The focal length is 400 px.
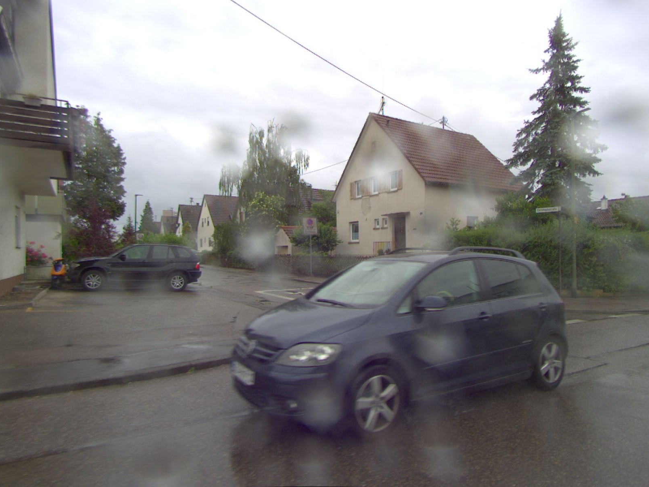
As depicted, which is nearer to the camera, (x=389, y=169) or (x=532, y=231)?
(x=532, y=231)

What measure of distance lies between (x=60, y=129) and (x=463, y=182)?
2005 centimetres

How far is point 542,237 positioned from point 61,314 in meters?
14.5

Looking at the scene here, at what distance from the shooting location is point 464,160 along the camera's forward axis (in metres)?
25.9

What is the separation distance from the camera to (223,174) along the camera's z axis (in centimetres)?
3430

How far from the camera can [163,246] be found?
16.2 meters

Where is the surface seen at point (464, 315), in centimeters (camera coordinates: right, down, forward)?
(139, 68, 401)

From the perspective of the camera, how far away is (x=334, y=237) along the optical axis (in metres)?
27.7

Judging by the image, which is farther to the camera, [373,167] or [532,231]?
[373,167]

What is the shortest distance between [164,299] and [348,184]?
18768mm

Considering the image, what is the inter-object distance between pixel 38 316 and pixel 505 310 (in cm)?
829

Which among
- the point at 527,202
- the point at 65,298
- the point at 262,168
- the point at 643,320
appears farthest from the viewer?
the point at 262,168

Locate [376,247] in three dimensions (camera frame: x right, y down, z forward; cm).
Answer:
(306, 21, 2357)

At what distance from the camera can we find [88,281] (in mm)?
13451

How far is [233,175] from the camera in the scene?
3449cm

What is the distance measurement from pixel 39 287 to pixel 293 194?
26.2m

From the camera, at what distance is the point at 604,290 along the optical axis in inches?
588

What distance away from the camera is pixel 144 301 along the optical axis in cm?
1043

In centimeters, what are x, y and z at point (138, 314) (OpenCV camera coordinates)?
(-398, 146, 838)

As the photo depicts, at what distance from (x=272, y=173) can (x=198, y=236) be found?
30.2 meters

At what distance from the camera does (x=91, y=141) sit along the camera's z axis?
2953 centimetres

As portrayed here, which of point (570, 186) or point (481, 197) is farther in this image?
point (481, 197)

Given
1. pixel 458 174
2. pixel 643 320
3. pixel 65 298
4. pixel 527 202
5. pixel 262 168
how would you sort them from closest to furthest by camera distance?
pixel 643 320, pixel 65 298, pixel 527 202, pixel 458 174, pixel 262 168
